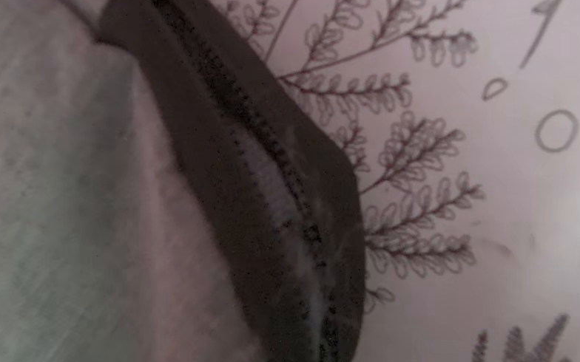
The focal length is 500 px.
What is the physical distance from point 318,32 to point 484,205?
0.043 meters

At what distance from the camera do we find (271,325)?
89 millimetres

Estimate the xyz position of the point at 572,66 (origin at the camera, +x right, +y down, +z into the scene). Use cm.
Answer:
(4.5, -1.7, 7.7)

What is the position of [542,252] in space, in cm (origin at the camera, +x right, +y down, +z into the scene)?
(4.4, 1.1, 8.4)

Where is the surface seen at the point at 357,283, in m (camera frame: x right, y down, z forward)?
(0.013, 0.019, 0.096)

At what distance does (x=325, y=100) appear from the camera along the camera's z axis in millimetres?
96

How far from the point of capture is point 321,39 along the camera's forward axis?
0.095 meters

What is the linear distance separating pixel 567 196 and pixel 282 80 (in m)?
0.055

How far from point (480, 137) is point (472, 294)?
0.027 m

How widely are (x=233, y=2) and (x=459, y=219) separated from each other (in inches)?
2.33

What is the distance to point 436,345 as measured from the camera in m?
0.094

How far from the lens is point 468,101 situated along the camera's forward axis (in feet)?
0.278

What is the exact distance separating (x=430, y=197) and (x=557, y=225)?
2.1cm

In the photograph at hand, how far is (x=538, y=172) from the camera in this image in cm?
8.2

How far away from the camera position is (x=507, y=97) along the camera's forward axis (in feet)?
0.269

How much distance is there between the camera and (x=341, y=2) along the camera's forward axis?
3.61 inches

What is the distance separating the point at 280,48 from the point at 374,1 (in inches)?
0.79

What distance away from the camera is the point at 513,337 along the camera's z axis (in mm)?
88
